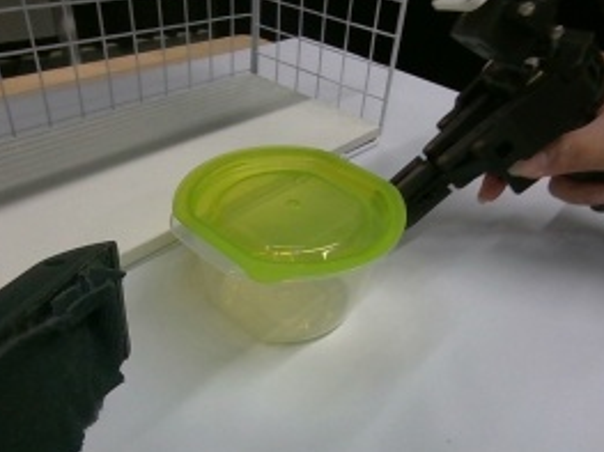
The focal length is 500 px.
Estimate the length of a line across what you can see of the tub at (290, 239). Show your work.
Real size ≈ 9.9 cm
Opposite edges: (222, 308), (329, 154)
Size in pixels = √((329 - 222)² + (308 - 154)²) = 188 px
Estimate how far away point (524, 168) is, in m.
0.266
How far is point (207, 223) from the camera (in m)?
0.207
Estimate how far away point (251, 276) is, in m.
0.187
